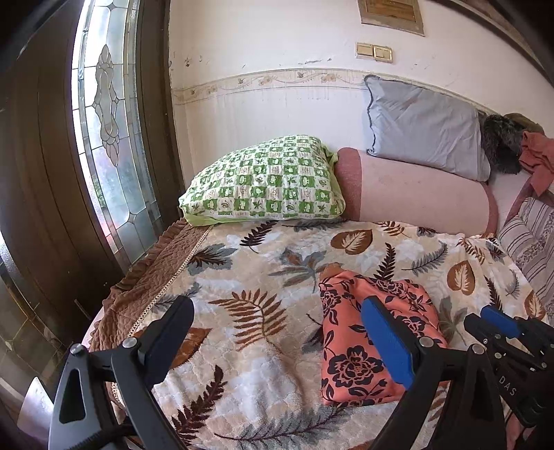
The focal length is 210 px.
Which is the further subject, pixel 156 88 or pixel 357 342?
pixel 156 88

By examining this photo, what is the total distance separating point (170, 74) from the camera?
79.4 cm

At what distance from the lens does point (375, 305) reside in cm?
10.0

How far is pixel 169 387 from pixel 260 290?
272 millimetres

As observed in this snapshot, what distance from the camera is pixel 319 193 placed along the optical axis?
2.009 feet

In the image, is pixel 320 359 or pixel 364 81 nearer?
pixel 320 359

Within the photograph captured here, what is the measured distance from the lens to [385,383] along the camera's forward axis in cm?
21.2

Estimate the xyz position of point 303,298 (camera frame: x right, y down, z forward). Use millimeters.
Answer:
(58, 124, 429)

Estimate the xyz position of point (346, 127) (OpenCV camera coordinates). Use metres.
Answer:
(0.321, -0.508, 0.840)

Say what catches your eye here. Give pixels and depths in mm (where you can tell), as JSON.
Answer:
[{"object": "grey pillow", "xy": [422, 125], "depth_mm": 623}, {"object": "green checked pillow", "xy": [267, 180], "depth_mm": 622}, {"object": "stained-glass window", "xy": [104, 114]}, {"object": "striped cushion", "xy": [530, 239]}, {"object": "pink bolster", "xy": [416, 190], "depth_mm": 648}, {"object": "leaf-patterned blanket", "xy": [249, 277], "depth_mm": 482}]

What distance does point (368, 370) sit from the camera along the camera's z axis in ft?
0.78

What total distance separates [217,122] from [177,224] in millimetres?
659

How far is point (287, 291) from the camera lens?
0.45m

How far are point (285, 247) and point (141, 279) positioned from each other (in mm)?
396

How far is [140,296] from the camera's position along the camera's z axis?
41.2 centimetres

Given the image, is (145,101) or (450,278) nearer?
(450,278)

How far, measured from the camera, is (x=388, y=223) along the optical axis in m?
0.68

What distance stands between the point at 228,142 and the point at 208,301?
90.8 cm
